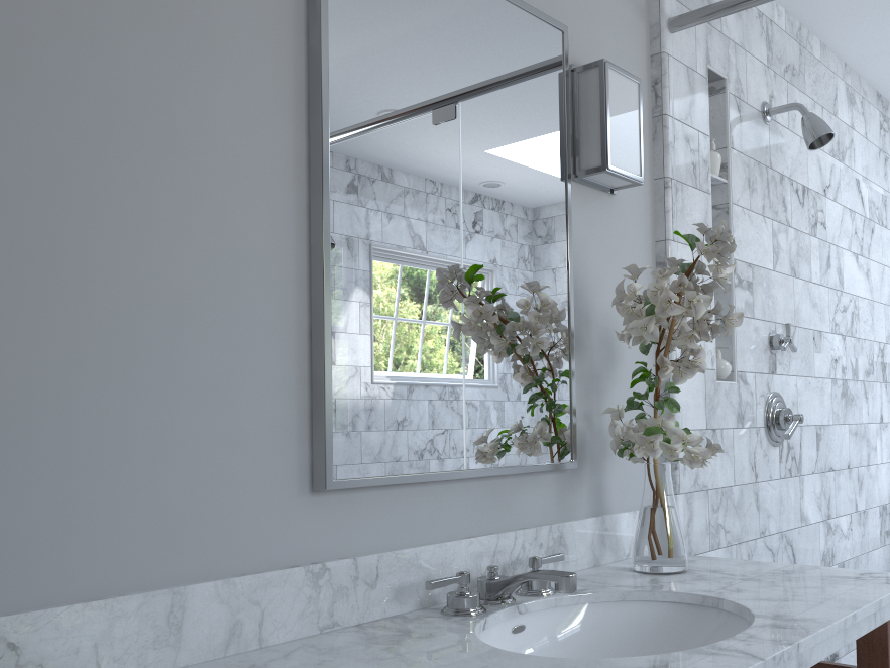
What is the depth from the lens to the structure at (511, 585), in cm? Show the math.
Opposite edges: (425, 587), (564, 558)
Actual size across the view ≈ 25.8 cm
Size in the image = √((564 − 425)² + (587 − 558)²) = 142 px
Focal length ≈ 890 px
Depth = focal length × actual size ÷ size in the image = 890 × 25.8 ÷ 142 = 161.7 cm
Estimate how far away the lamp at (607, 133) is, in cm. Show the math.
Opposite edges: (606, 60), (609, 192)
Actual size across the view ≈ 30.2 cm
Size in the image = √((609 − 606)² + (192 − 60)²) = 132 px
Depth = focal length × actual size ÷ size in the image = 890 × 30.2 ÷ 132 = 203.6 cm
